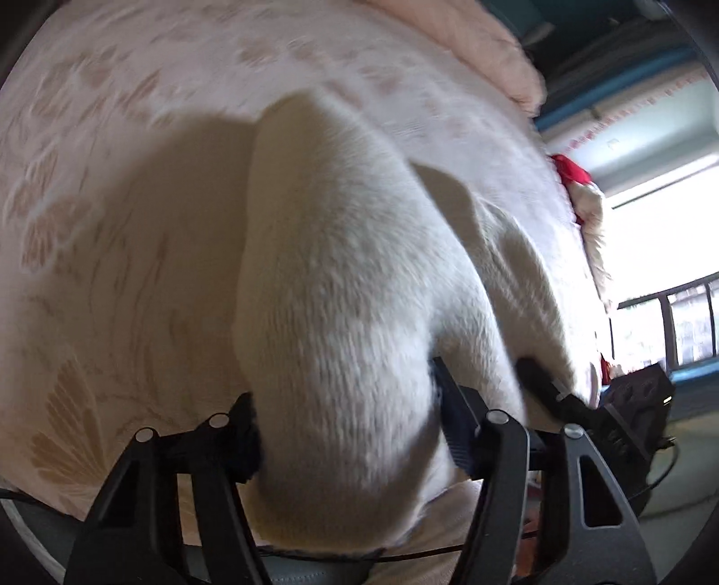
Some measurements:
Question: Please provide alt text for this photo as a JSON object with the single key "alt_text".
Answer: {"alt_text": "Black gripper jaws around a soft, cream-coloured fabric item on a pale surface with a floral pattern, with a bright window in the background."}

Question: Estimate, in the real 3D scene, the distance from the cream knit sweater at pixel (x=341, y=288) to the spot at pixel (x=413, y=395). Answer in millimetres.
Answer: 43mm

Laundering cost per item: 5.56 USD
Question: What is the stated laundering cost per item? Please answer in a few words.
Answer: 5.56 USD

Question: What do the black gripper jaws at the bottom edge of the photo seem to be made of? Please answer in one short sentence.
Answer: They appear to be made of rigid black plastic with metal fasteners.

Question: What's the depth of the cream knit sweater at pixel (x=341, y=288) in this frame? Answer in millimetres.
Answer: 88mm

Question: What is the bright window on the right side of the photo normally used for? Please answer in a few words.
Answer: Letting in daylight and air

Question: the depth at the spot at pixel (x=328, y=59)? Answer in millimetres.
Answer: 282mm

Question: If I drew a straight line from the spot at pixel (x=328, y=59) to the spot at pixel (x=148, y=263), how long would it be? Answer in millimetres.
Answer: 356mm

